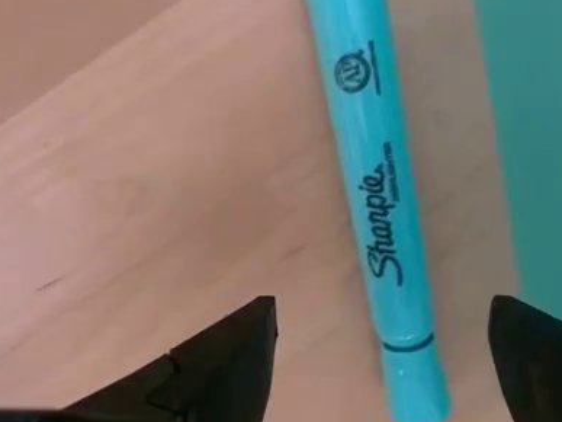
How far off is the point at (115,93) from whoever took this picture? Approximately 0.122 m.
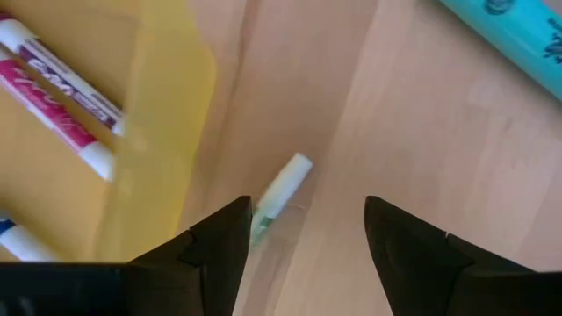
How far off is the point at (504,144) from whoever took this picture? Approximately 0.119 m.
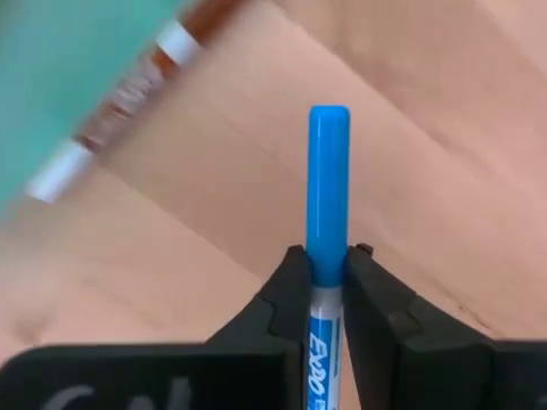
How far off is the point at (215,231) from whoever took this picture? Approximately 0.161 m.
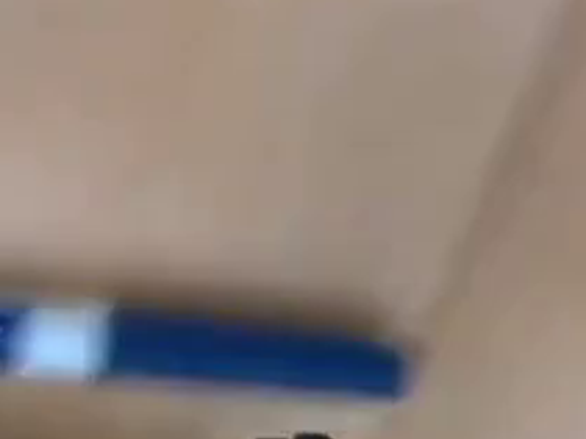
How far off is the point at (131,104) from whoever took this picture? Approximately 0.120 m.
